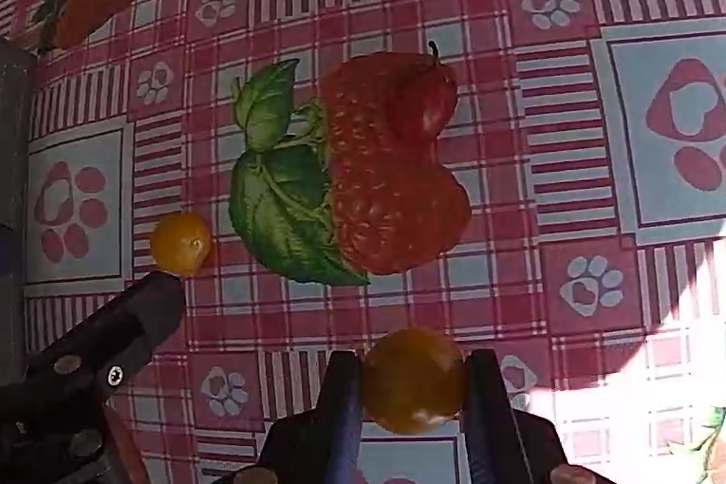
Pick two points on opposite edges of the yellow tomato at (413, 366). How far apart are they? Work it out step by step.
Physical span ≈ 2.2 cm
Edge pixels: (413, 327), (413, 433)
Span in pixels = 433 - 327 = 106 px
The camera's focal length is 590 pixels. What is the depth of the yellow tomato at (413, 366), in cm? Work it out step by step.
Distance = focal length × physical span / span in pixels = 590 × 2.2 / 106 = 12.2 cm
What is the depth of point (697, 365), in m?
0.158
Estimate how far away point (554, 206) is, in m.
0.175
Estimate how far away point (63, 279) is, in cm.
21.6
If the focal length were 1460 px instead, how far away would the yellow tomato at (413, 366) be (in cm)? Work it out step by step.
Distance = focal length × physical span / span in pixels = 1460 × 2.2 / 106 = 30.3 cm
